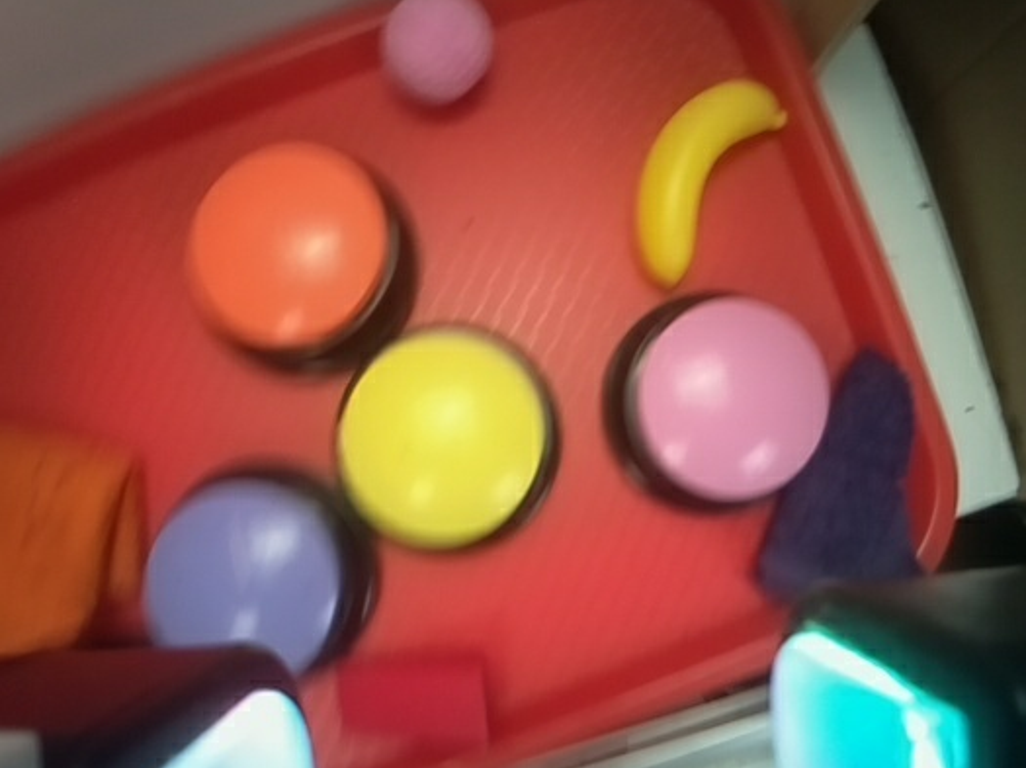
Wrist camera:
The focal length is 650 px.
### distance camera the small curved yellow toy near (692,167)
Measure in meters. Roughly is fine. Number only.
0.25

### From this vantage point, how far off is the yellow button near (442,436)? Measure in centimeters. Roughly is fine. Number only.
22

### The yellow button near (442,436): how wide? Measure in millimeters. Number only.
79

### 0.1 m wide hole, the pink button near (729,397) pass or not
yes

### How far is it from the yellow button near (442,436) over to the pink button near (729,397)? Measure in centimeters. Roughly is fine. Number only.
10

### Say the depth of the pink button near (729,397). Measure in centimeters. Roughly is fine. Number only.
23

